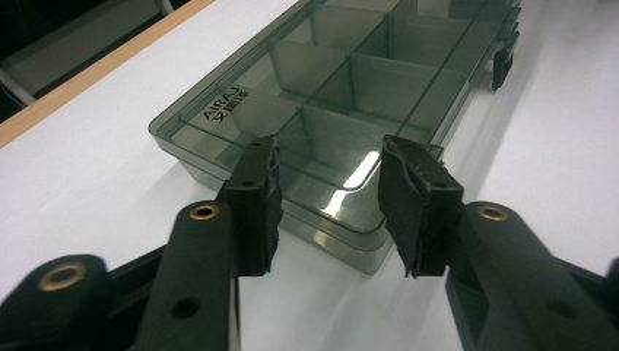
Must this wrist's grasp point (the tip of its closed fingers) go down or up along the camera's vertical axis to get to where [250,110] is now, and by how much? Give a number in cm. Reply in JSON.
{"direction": "up", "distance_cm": 2.9}

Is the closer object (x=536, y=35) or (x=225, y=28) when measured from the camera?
(x=536, y=35)

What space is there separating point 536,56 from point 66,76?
1.73 m

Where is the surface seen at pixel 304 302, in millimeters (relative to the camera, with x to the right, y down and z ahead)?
(-2, 56, 141)

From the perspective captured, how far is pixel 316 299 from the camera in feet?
0.46

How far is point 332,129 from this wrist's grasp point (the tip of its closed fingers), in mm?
51

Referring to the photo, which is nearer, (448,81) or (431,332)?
(431,332)

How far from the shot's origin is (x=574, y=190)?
150 millimetres

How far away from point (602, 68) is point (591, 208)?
113mm

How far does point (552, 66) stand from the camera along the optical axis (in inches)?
8.15

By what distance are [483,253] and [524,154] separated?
5.34 inches

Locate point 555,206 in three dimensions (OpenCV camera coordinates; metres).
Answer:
(0.114, 0.015, 0.146)

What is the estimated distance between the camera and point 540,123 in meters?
0.18

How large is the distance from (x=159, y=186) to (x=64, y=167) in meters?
0.09

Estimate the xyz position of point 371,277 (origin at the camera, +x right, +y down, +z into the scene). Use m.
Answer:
(0.028, 0.046, 0.142)

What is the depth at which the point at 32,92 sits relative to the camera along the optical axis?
1.30m

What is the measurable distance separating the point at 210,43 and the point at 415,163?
297mm

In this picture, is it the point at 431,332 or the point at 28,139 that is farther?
the point at 28,139

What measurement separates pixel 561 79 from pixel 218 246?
0.23 m

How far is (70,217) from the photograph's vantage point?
0.20m

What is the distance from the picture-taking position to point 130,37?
1512 mm

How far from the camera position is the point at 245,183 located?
0.268 feet

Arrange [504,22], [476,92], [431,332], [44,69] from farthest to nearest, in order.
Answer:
[44,69], [476,92], [504,22], [431,332]

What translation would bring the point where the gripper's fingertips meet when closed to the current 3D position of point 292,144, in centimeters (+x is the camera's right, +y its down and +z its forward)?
(-1.3, -1.1, 5.1)

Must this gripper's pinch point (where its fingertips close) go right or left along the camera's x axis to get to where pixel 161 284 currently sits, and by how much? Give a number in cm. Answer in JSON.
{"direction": "left", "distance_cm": 3.1}

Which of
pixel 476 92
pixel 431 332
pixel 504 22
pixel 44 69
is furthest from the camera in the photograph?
pixel 44 69

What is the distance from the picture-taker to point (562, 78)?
0.650ft
